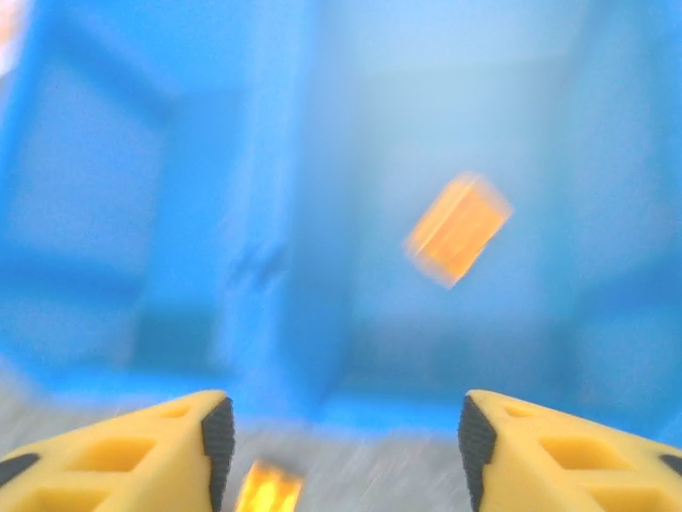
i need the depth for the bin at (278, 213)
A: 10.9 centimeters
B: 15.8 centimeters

B

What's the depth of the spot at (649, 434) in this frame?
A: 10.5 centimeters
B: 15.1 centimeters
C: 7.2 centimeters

B

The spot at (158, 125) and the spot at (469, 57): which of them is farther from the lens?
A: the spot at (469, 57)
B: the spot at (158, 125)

B

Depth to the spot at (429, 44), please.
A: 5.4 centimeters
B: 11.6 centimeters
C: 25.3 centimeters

C

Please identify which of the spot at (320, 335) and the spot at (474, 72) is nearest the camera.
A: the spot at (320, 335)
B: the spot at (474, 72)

A

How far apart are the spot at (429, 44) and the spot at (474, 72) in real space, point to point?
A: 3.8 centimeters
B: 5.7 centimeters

A

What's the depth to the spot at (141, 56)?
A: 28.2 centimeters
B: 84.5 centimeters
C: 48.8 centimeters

A

